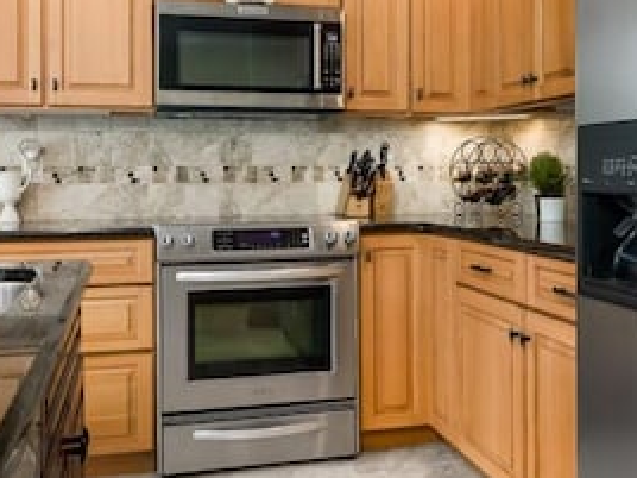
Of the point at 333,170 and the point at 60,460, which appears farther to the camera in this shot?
the point at 333,170

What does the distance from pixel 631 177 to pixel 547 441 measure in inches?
43.8

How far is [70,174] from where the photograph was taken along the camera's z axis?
373 cm

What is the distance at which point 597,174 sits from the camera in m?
1.75

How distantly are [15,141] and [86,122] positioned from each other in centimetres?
30

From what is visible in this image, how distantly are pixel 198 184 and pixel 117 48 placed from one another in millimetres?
727

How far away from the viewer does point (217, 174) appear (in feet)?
12.6

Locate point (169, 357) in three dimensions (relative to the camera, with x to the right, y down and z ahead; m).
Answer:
(-0.55, 0.44, 3.24)

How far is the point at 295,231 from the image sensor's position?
130 inches

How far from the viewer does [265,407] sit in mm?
3328

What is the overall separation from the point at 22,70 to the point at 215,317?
4.08 feet

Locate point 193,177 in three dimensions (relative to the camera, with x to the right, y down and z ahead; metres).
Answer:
(-0.56, -0.29, 3.81)

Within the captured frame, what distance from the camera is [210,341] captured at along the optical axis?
10.7 feet

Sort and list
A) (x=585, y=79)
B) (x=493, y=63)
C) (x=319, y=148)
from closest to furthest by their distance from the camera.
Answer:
1. (x=585, y=79)
2. (x=493, y=63)
3. (x=319, y=148)

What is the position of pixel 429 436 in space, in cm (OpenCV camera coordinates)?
(48, 84, 361)

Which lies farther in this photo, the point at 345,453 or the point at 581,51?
the point at 345,453

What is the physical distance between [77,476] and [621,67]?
4.42 feet

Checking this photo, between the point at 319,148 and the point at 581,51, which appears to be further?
the point at 319,148

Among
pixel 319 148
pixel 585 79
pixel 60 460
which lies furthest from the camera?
pixel 319 148

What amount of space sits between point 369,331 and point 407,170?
94cm

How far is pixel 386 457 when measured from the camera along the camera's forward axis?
11.2ft

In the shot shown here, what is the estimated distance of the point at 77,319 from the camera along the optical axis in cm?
175

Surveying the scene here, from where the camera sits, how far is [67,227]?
333cm
